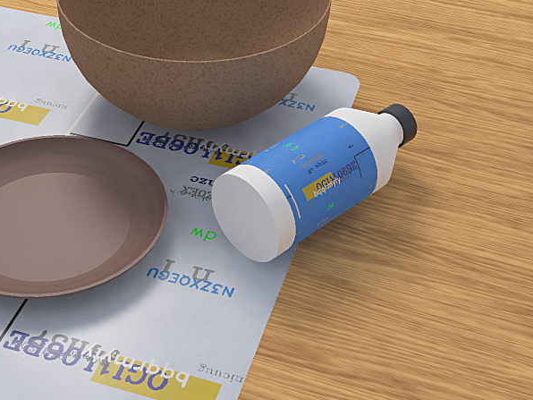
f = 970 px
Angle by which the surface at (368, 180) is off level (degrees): 81
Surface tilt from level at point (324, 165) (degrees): 34
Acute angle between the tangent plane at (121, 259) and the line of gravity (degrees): 69
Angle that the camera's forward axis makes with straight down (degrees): 49
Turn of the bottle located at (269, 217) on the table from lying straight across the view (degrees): 44
